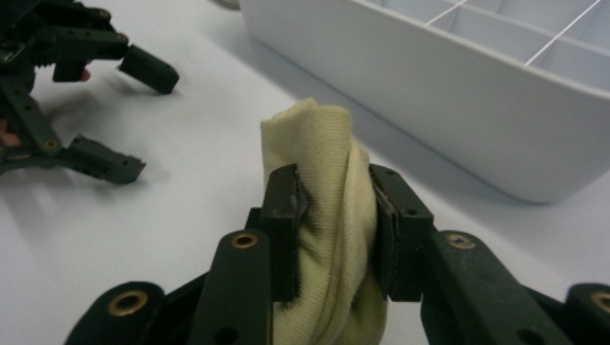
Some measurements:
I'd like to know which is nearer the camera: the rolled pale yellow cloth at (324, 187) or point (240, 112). the rolled pale yellow cloth at (324, 187)
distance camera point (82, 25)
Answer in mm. approximately 217 millimeters
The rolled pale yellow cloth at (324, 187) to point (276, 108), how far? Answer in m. approximately 0.164 meters
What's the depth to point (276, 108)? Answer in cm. approximately 24.0 centimeters
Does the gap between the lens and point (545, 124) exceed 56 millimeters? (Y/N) Y
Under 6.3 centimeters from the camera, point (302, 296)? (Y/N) N
